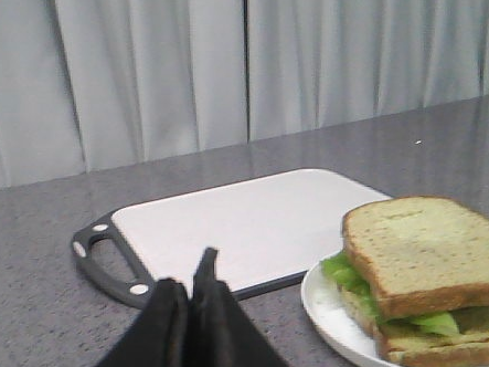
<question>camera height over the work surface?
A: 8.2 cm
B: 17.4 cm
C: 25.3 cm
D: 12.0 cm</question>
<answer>C</answer>
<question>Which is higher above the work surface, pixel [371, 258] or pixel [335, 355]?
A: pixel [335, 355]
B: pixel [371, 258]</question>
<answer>B</answer>
